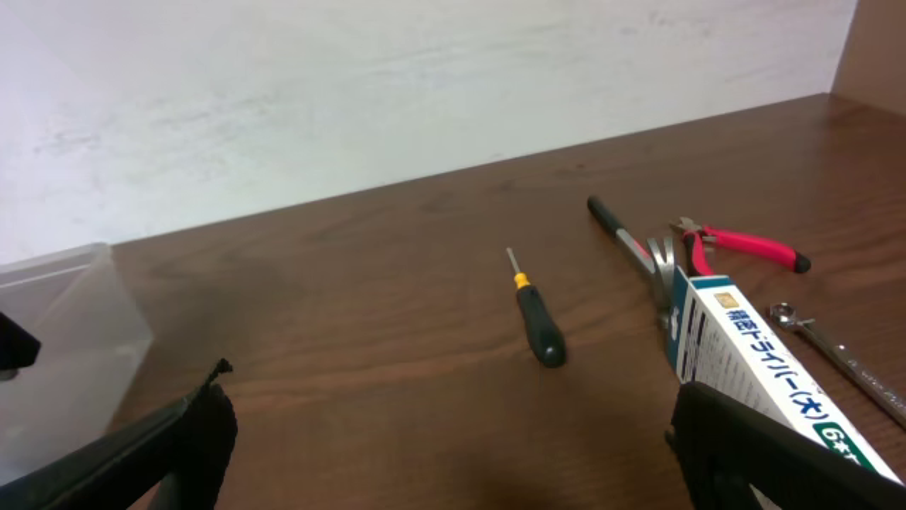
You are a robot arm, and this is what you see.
The silver wrench @ x=835, y=352 lies roughly twenty-nine centimetres from the fingertips.
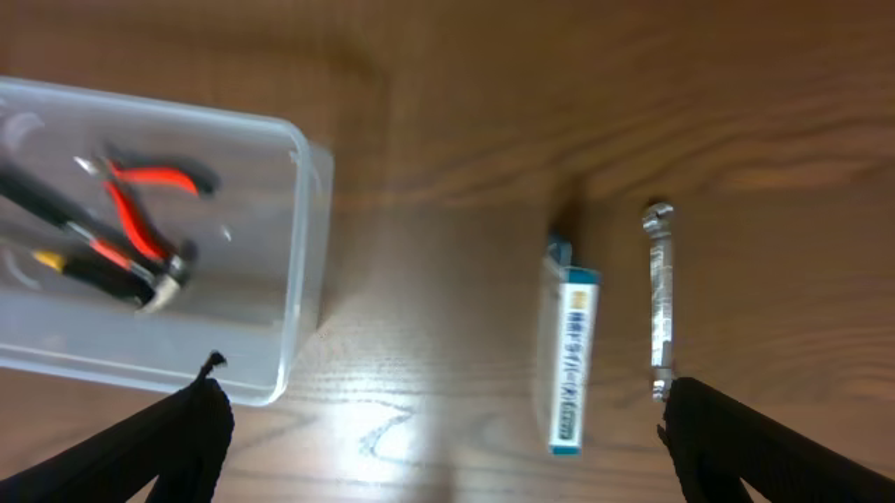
The slim silver wrench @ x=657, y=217 lies roughly thirty-two centimetres from the fingertips.
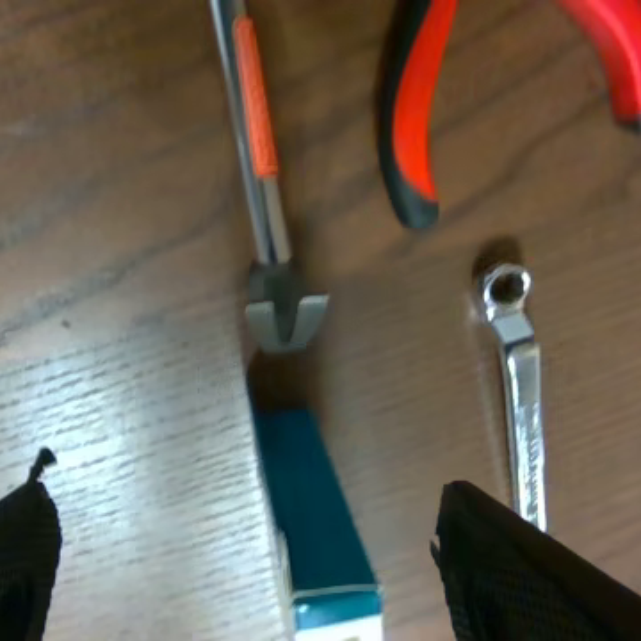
The slim silver wrench @ x=504, y=283 lies roughly thirteen centimetres from the fingertips.
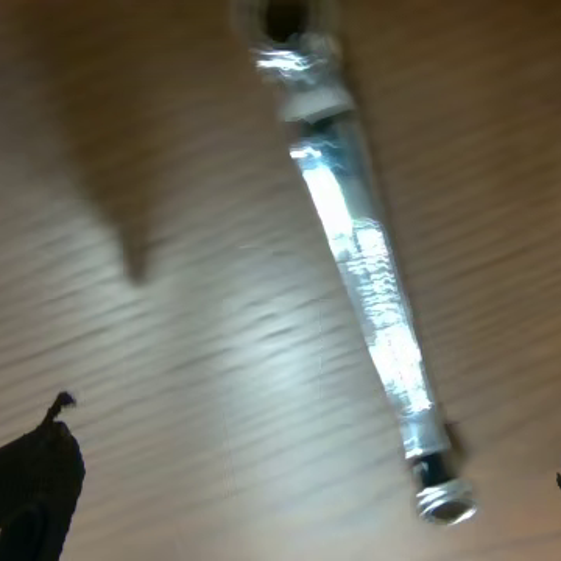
The slim silver wrench lies roughly eight centimetres from the fingertips.
